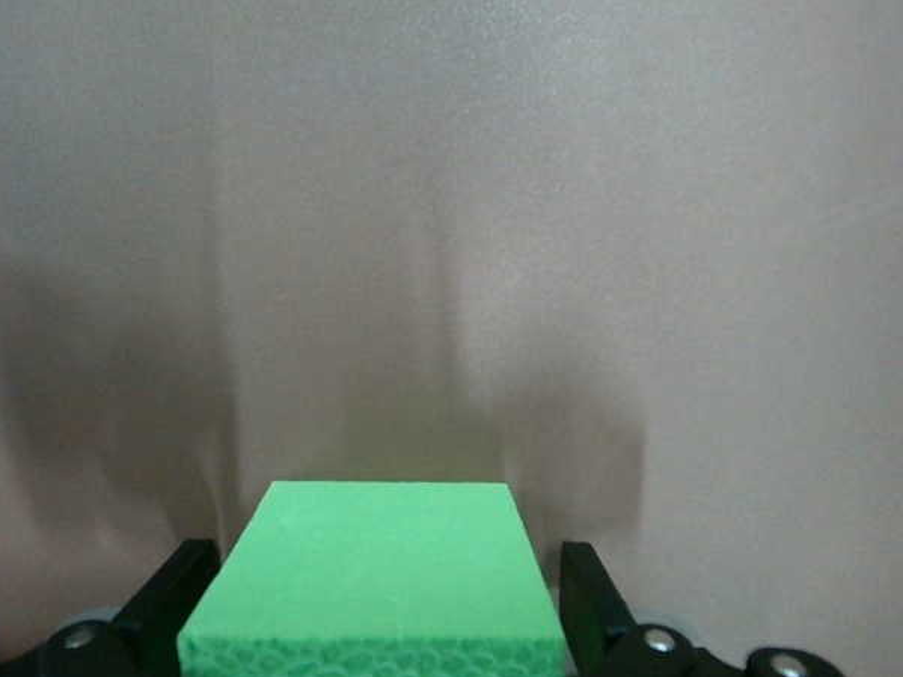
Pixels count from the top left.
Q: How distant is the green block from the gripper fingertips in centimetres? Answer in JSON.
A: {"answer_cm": 6.6}
